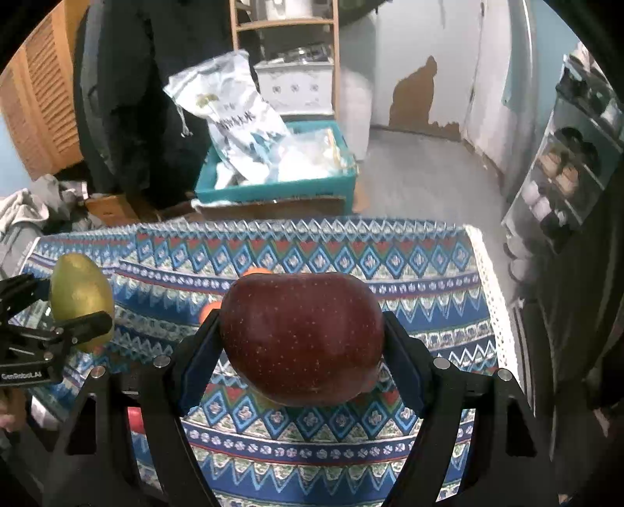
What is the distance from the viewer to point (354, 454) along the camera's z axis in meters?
0.18

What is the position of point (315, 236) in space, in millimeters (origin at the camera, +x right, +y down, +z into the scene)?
(19, -23, 346)

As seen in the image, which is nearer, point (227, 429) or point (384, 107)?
point (227, 429)

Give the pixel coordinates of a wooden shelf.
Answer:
(286, 23)

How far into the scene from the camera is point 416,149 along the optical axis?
48.87 inches

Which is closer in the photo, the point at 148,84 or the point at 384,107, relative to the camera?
the point at 148,84

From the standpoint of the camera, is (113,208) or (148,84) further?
(113,208)

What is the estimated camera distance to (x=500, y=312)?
9.39 inches

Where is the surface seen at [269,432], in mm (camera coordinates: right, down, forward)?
(-35, 195, 206)

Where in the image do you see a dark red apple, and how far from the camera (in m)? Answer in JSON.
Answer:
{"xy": [302, 337], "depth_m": 0.075}

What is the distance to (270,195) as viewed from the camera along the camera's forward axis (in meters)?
0.50

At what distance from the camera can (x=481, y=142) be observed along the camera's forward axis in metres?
1.17

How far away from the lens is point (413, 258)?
32.1cm

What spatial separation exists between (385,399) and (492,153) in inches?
64.84

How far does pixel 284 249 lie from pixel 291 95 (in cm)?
51.1

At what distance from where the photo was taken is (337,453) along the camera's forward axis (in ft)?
0.61

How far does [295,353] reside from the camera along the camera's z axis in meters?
0.07

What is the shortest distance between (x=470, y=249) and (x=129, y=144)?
78.2 cm

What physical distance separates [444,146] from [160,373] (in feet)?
5.74

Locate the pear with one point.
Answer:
(80,296)
